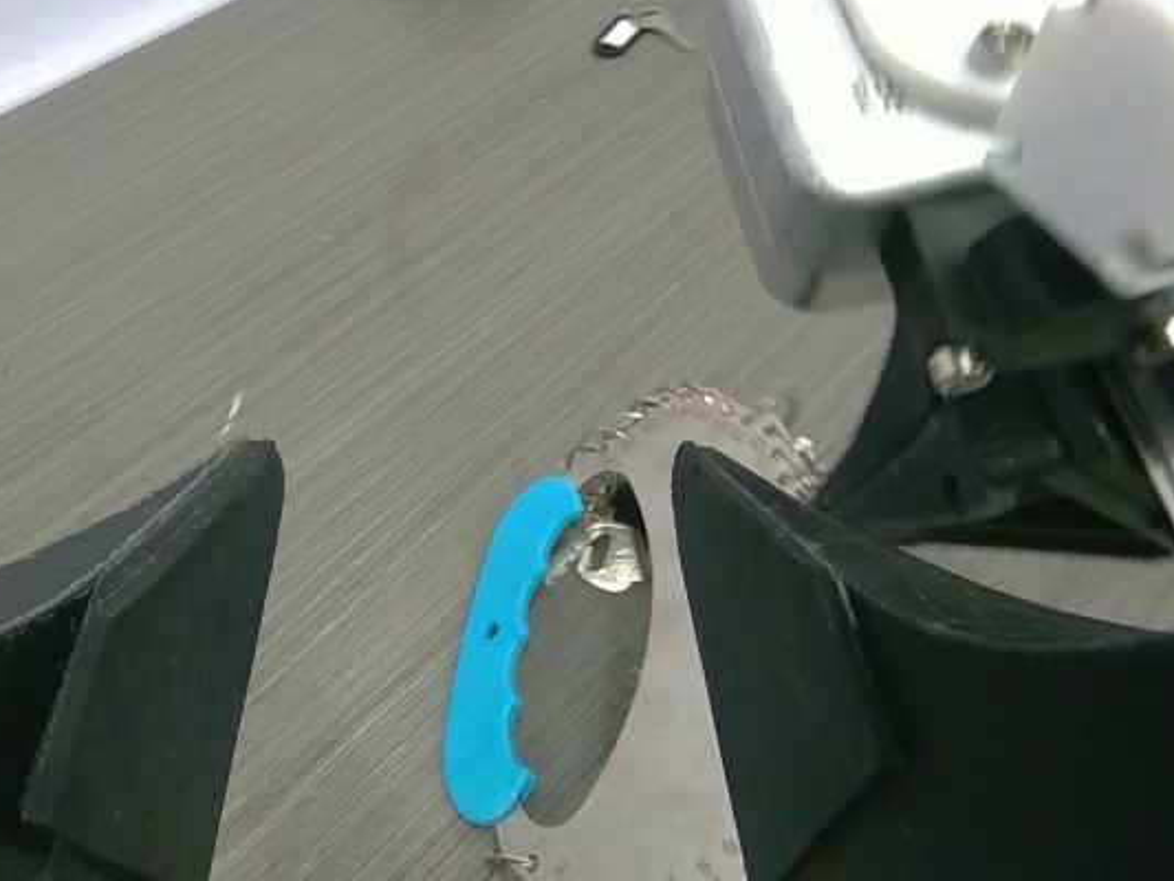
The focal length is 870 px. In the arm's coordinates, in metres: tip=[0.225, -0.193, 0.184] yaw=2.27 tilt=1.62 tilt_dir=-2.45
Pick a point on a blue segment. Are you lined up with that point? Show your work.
Blue segment: at (485, 776)
Where the gripper would land if lowered straight down: (546, 768)
Gap right in the picture ≈ -0.018 m
Gap up in the picture ≈ -0.003 m
Picture right, in the arm's axes = (cos(yaw), sin(yaw)) = (cos(2.27), sin(2.27)) = (-0.644, 0.765)
Picture up, in the arm's axes = (-sin(yaw), cos(yaw)) = (-0.765, -0.644)
Move = gap right × picture right + gap up × picture up = -0.018 × (-0.644, 0.765) + (-0.003) × (-0.765, -0.644) = (0.014, -0.012) m
Target = tip + move = (0.225, -0.193) + (0.014, -0.012) = (0.239, -0.205) m
Length of the move = √(0.014² + (-0.012)²) = 0.018 m
Lined up (within 0.02 m)? 0.018 < 0.02, so yes
